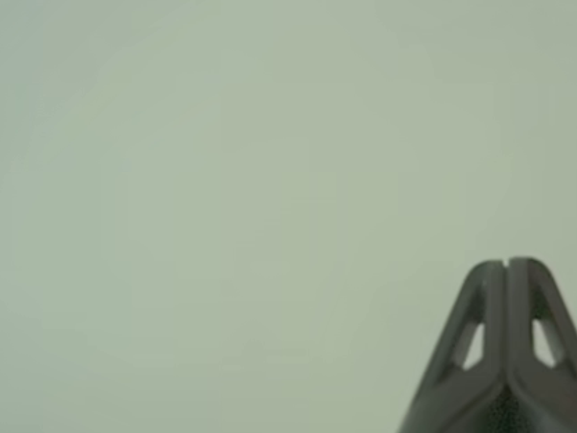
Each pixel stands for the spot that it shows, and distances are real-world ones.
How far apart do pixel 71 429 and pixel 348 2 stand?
58.1 centimetres

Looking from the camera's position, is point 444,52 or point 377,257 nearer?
point 444,52

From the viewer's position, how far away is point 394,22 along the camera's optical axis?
568 millimetres

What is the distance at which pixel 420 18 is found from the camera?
56.2 centimetres

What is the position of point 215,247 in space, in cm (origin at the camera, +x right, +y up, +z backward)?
(-6.4, -3.0, -70.8)

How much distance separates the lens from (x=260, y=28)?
23.46 inches

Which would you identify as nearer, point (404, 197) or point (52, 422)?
point (404, 197)

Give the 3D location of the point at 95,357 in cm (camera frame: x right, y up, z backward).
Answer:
(-19.4, -14.8, -80.4)

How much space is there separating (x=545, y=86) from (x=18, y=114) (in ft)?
1.504

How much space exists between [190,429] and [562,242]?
468mm

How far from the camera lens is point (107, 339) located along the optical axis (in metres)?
0.790

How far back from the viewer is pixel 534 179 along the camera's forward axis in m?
0.605

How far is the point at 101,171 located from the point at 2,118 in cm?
9.0

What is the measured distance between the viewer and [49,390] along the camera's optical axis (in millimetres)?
839

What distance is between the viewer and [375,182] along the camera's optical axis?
2.102 ft

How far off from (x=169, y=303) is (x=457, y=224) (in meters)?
0.302

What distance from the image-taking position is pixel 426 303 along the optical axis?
2.269 ft

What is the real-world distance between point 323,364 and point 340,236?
0.159m

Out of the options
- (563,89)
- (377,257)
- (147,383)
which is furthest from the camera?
(147,383)

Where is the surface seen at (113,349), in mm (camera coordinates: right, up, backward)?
(-174, -138, -794)

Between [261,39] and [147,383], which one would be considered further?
[147,383]

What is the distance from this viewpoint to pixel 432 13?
55.8 centimetres

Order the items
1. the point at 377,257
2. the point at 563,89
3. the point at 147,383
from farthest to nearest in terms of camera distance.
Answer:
the point at 147,383, the point at 377,257, the point at 563,89
